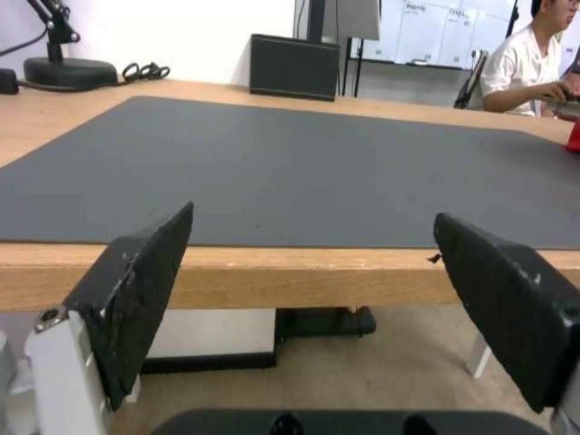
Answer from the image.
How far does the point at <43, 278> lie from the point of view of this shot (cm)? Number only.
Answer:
17.0
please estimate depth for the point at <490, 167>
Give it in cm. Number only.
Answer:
39.8
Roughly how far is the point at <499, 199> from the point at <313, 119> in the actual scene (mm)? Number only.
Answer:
291
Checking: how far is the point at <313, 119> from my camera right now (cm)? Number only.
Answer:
50.2
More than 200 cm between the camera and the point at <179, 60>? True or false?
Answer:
false
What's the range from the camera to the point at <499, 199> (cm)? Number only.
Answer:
30.6
